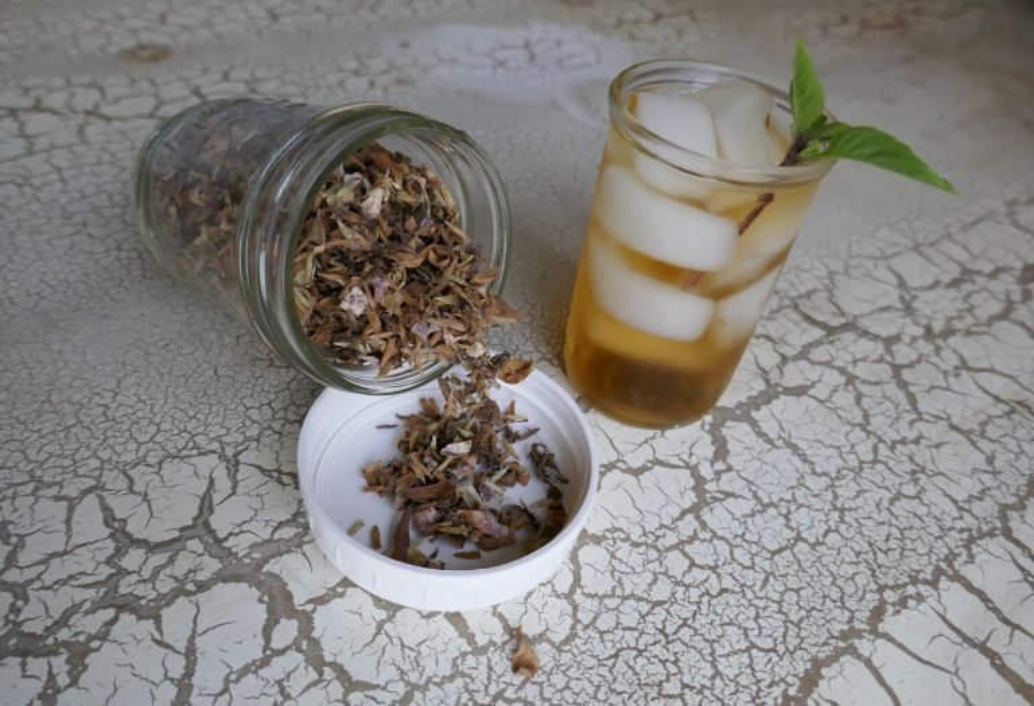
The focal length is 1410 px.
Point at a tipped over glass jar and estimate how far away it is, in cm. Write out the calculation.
Pixel: (329, 230)
Edge pixels: (138, 163), (498, 292)
Apparent size = sqrt((498 - 138)^2 + (292 - 163)^2) = 382 px
Physical size: about 12.0 cm
Distance from the camera = focal length * physical size / apparent size = 1410 * 12.0 / 382 = 44.3 cm
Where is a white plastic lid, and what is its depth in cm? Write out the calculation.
Pixel: (349, 503)
Edge pixels: (303, 495), (594, 495)
Apparent size = 594 - 303 = 291 px
Physical size: about 9.2 cm
Distance from the camera = focal length * physical size / apparent size = 1410 * 9.2 / 291 = 44.6 cm
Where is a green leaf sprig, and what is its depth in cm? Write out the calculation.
Pixel: (843, 133)
Edge pixels: (790, 98), (956, 192)
Apparent size = sqrt((956 - 790)^2 + (192 - 98)^2) = 191 px
Physical size: about 5.6 cm
Distance from the camera = focal length * physical size / apparent size = 1410 * 5.6 / 191 = 41.3 cm
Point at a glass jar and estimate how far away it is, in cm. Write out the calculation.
Pixel: (278, 198)
Edge pixels: (138, 201), (506, 217)
Apparent size = sqrt((506 - 138)^2 + (217 - 201)^2) = 368 px
Physical size: about 11.8 cm
Distance from the camera = focal length * physical size / apparent size = 1410 * 11.8 / 368 = 45.2 cm
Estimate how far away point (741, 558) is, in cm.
46.2
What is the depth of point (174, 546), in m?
0.44
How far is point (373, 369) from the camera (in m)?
0.45
